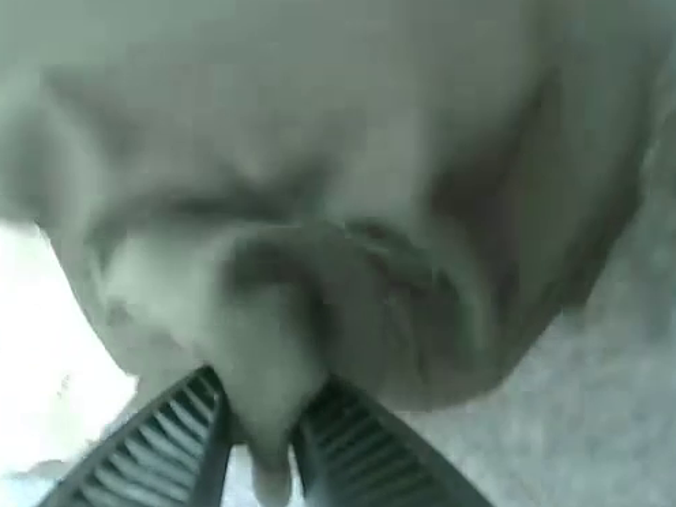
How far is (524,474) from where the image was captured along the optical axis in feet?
0.624

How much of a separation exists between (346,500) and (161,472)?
1.15 inches

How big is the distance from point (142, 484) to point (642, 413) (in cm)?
14.8

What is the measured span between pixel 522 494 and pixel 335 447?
4.34 inches

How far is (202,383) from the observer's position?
4.70 inches

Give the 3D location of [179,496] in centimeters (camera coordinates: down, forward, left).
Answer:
(3.6, 9.1, 2.4)

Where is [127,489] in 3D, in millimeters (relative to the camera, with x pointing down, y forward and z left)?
(35, 91, 32)

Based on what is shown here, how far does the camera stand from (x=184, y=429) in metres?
0.106

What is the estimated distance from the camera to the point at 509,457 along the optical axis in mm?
190

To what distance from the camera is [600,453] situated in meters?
0.187

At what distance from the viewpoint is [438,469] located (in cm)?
9.8

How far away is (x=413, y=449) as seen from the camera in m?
0.103

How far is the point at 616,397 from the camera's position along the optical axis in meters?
0.184

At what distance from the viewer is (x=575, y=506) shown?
18.9cm

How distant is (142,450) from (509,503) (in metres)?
0.131

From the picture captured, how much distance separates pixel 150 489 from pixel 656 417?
15.0 centimetres

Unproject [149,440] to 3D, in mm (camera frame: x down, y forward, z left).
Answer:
(32, 102, 32)

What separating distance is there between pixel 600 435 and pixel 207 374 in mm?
123
